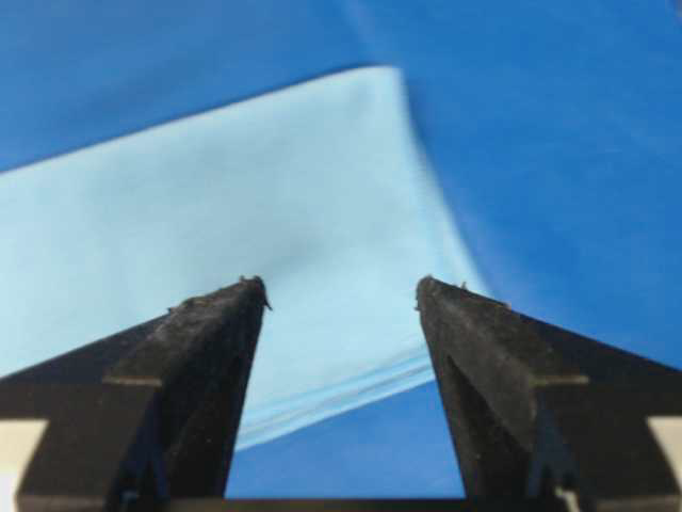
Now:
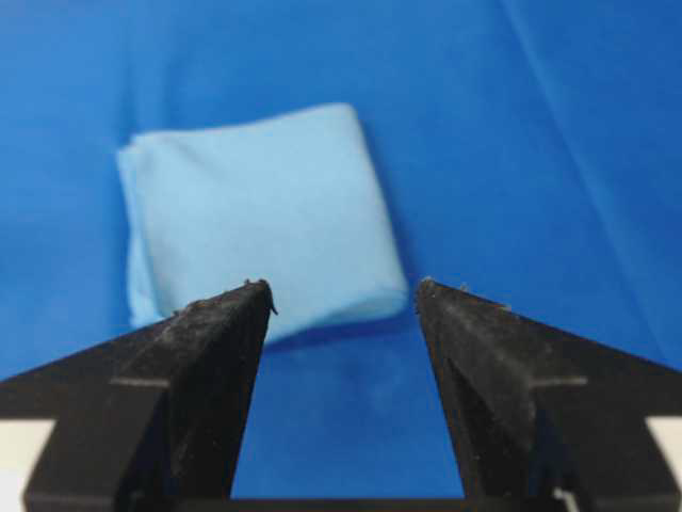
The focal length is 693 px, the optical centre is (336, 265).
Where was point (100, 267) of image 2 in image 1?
out of view
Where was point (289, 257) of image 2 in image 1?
hidden
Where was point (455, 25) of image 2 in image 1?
out of view
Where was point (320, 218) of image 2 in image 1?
hidden
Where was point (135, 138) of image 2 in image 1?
out of view
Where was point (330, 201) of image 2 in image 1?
[117, 322]
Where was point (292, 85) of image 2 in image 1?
[18, 119]
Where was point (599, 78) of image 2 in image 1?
[448, 29]
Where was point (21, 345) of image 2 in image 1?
out of view
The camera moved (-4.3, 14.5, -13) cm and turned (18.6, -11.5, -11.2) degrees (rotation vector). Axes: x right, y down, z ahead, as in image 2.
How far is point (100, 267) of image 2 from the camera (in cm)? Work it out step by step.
Same point in image 1: out of view, so can't triangulate
Depth by eye ≈ 40.0 cm
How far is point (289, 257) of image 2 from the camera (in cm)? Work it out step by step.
Same point in image 1: hidden, so can't triangulate
Depth by eye ≈ 39.4 cm
